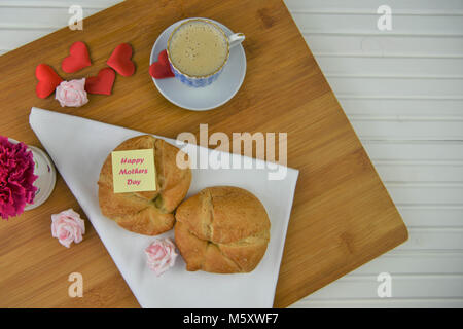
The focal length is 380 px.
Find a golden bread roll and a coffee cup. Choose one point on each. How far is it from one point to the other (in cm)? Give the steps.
Golden bread roll: at (146, 202), depth ~ 49.7 cm
Coffee cup: at (200, 51), depth ~ 51.2 cm
Gap in the image plane ~ 21.0 cm
Depth gap = 51.2 - 49.7 = 1.5 cm
Total distance = sqrt(gap in the image plane**2 + depth gap**2) = sqrt(21.0**2 + 1.5**2) = 21.1 cm
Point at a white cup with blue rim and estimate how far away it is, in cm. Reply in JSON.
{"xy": [212, 75], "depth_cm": 50.1}
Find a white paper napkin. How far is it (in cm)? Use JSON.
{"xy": [128, 248], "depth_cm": 52.2}
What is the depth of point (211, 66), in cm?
51.1
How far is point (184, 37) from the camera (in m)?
0.51
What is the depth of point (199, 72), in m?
0.51
